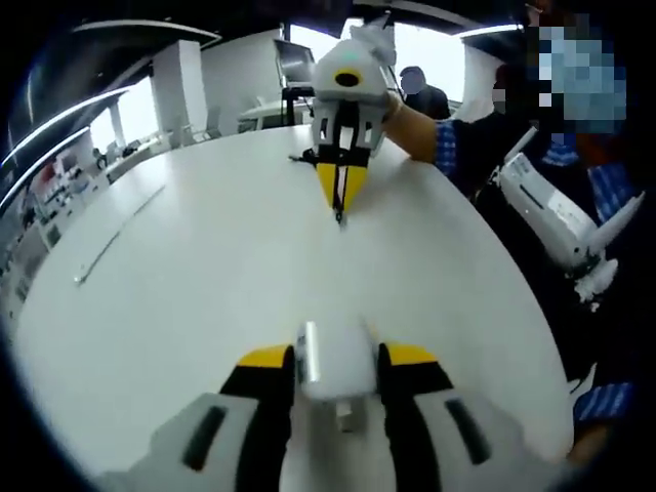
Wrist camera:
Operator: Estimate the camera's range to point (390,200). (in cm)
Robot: About 25.6 cm.
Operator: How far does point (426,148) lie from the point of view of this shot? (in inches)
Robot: Roughly 13.5 in.
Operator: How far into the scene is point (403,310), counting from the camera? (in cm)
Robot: The camera is 14.3 cm from point (403,310).
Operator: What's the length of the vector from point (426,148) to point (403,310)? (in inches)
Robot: That's roughly 12.8 in.
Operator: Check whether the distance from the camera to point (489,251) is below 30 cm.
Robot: yes
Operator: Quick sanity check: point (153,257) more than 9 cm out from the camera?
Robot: yes
